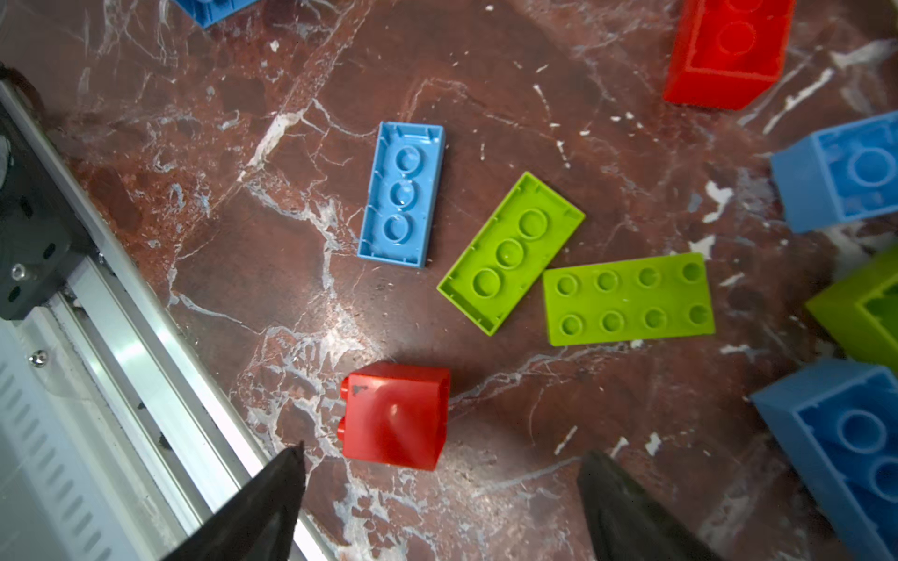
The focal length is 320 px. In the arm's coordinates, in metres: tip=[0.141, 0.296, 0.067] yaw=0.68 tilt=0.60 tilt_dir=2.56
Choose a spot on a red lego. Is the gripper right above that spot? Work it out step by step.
Red lego: pixel (397, 417)
Where the gripper would land: (458, 407)
Error right in the image ≈ -0.020 m
Error up in the image ≈ 0.004 m
Image right, in the arm's axes = (cos(yaw), sin(yaw)) = (cos(0.68), sin(0.68)) = (0.778, 0.629)
Image up, in the arm's axes = (-sin(yaw), cos(yaw)) = (-0.629, 0.778)
Move = error right * image right + error up * image up = -0.020 * (0.778, 0.629) + 0.004 * (-0.629, 0.778) = (-0.018, -0.009) m
New position = tip + move = (0.141, 0.296) + (-0.018, -0.009) = (0.123, 0.287) m
Distance to move = sqrt((-0.018)^2 + (-0.009)^2) = 0.02012 m
Lined up (within 0.02 m)? 0.02012 >= 0.02, so no
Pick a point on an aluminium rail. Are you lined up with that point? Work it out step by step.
Aluminium rail: pixel (120, 316)
Where the gripper would land: (458, 407)
Error right in the image ≈ -0.206 m
Error up in the image ≈ 0.042 m
Image right, in the arm's axes = (cos(yaw), sin(yaw)) = (cos(0.68), sin(0.68)) = (0.778, 0.629)
Image up, in the arm's axes = (-sin(yaw), cos(yaw)) = (-0.629, 0.778)
Move = error right * image right + error up * image up = -0.206 * (0.778, 0.629) + 0.042 * (-0.629, 0.778) = (-0.187, -0.097) m
New position = tip + move = (0.141, 0.296) + (-0.187, -0.097) = (-0.046, 0.199) m
Distance to move = sqrt((-0.187)^2 + (-0.097)^2) = 0.211 m
Lined up (within 0.02 m)? 0.211 >= 0.02, so no
